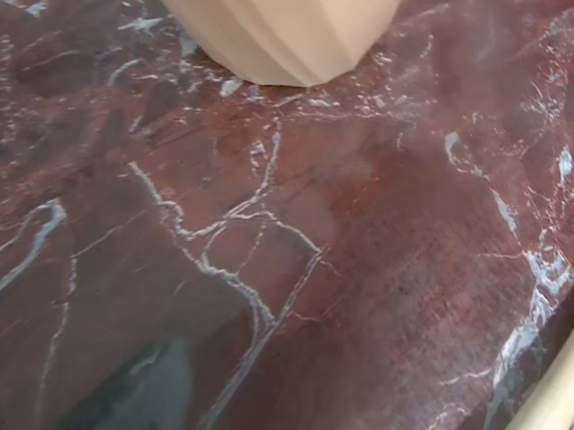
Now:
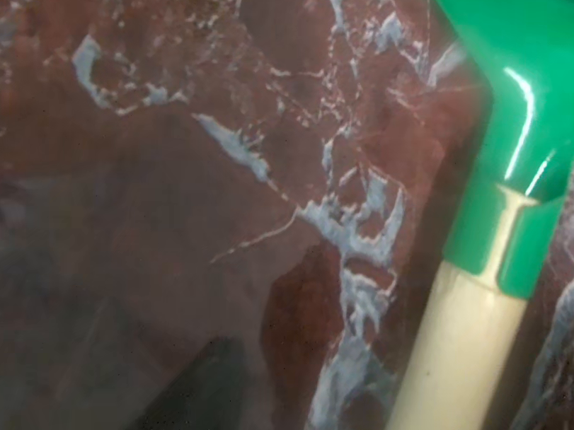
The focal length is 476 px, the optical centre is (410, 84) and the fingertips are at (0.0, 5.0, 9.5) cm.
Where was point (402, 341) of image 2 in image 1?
[553, 333]
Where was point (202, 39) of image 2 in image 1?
[503, 159]
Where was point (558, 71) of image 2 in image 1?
out of view
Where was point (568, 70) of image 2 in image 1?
out of view
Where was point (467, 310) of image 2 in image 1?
out of view
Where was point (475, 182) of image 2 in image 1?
out of view
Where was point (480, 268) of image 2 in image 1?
out of view
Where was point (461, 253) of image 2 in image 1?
out of view
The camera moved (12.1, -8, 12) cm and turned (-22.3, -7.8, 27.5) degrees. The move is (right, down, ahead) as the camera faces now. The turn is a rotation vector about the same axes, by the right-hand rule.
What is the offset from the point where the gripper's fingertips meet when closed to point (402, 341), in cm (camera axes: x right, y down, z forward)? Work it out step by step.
Match in image 1: (553, 333)
Lens distortion: small
Without the rotation = (553, 333) rotated by (22.3, 7.8, -27.5) degrees = (665, 40)
Parallax in y = 40 - 341 = -301 px
Pixels from centre = 40 - 84 = -44 px
Depth = (focal length · move down - pixels from centre · move ahead) / parallax = (476 · (-8) - (-44) · 12) / (-301) = (-3808 - (-528)) / (-301) = -3280 / (-301) = 10.9 cm
Right of the camera ≈ -0.2 cm
Down from the camera ≈ 5.5 cm
Offset = (right, down, depth) - fingertips = (-0.2, 5.5, 10.9) - (0.0, 5.0, 9.5) = (-0.2, 0.5, 1.4) cm
Between the fingers? maybe
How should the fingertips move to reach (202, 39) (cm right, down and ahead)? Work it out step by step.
Match in image 1: (503, 159)
Lens distortion: small
Without the rotation = (503, 159) rotated by (22.3, 7.8, -27.5) degrees = (555, -95)
Parallax in x = 555 - 202 = 353 px
Pixels from centre = 555 - 410 = 145 px
Depth = (focal length · move right - pixels from centre · move ahead) / parallax = (476 · 12.1 - 145 · 12) / 353 = (5759.6 - 1740) / 353 = 4019.6 / 353 = 11.4 cm
Right of the camera = (x - centre x) · depth / focal length = (202 - 410) · 11.4 / 476 = -5.0 cm
Down from the camera = (y - centre y) · depth / focal length = (39 - 84) · 11.4 / 476 = -1.1 cm
Offset = (right, down, depth) - fingertips = (-5.0, -1.1, 11.4) - (0.0, 5.0, 9.5) = (-5.0, -6.1, 1.9) cm
Between the fingers? no
